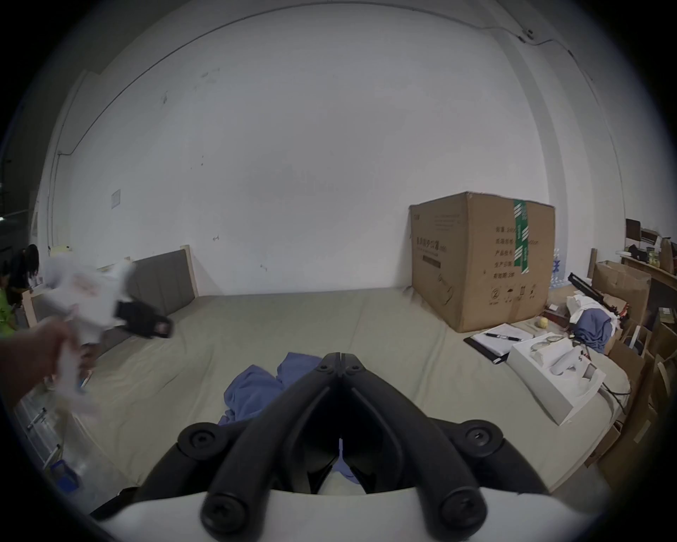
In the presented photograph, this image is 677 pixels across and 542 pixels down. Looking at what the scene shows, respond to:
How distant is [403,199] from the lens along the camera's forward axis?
1.113m

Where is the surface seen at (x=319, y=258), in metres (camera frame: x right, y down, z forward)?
(-0.110, -0.076, 1.196)

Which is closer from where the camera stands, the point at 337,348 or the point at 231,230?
the point at 337,348

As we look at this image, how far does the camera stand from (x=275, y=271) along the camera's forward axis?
121.6 centimetres

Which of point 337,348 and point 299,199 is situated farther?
point 299,199

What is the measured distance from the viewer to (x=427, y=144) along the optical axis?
1.026 m

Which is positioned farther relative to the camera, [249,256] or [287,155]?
[249,256]

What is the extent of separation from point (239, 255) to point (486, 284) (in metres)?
1.319

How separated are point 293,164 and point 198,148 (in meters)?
0.761

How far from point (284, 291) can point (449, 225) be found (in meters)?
1.005

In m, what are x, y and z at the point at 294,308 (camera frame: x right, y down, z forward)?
(-0.213, 0.180, 0.959)

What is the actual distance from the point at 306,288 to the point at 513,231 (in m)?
1.116

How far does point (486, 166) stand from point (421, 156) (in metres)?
0.533

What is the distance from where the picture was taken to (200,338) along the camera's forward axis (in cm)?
66.2

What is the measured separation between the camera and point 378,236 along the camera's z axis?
1165 millimetres

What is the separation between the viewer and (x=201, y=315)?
892mm

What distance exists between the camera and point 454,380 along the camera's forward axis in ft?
1.337

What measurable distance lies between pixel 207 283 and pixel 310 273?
0.768 metres

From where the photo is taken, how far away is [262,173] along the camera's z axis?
1.080m

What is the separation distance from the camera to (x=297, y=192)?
1109 mm

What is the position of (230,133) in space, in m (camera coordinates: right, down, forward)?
(-0.720, -0.920, 1.006)
